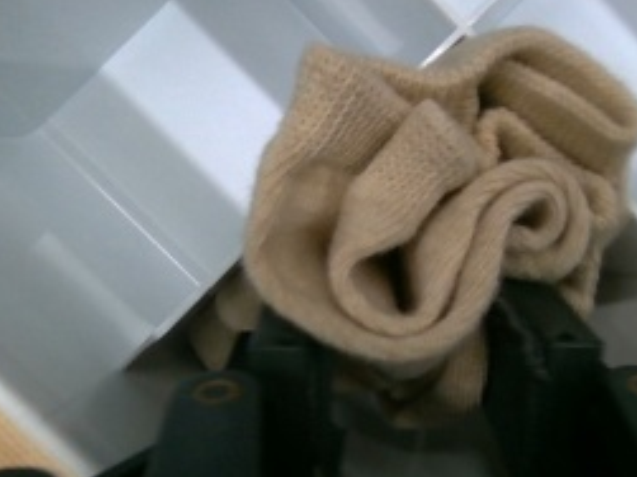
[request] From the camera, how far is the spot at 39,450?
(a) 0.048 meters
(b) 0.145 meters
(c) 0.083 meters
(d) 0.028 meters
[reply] (b)
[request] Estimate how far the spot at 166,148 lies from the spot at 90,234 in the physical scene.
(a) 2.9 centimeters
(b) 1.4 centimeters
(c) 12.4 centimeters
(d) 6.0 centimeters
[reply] (a)
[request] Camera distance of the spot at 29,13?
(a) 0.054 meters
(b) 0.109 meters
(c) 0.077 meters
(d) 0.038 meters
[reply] (b)
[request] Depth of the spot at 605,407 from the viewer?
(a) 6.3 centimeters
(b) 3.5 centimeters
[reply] (a)
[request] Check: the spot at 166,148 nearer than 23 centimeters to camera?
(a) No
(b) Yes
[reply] (b)
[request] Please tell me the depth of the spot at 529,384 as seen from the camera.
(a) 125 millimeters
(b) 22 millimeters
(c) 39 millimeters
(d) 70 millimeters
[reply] (d)
